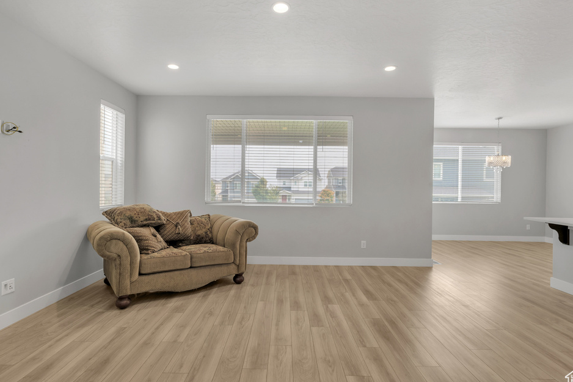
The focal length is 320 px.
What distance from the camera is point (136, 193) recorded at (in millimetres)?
4926

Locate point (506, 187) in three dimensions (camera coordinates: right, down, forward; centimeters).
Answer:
(507, -7, 751)

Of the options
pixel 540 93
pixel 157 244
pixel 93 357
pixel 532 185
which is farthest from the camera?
pixel 532 185

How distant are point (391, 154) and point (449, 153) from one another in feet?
11.2

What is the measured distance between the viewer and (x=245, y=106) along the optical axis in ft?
16.3

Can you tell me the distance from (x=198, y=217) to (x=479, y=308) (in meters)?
3.40

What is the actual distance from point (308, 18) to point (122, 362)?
2.89 meters

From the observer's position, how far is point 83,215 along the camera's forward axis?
3.62m

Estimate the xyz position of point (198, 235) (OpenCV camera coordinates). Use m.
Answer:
(-1.15, 0.57, 4.15)

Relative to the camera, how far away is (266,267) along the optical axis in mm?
4743

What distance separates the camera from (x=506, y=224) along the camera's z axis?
7518mm

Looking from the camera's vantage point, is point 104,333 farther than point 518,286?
No

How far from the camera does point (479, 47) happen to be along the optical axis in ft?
10.2

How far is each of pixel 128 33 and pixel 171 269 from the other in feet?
7.71

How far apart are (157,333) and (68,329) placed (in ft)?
2.50

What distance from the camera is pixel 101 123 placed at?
13.3ft

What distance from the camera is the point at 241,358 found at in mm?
2213

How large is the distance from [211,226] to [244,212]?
0.78m

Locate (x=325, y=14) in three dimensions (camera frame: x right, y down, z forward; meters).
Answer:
(0.31, -1.40, 2.53)

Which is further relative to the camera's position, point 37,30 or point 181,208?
point 181,208

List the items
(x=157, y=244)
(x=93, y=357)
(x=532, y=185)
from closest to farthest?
(x=93, y=357) < (x=157, y=244) < (x=532, y=185)

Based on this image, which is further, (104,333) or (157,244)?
(157,244)

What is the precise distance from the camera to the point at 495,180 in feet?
24.9
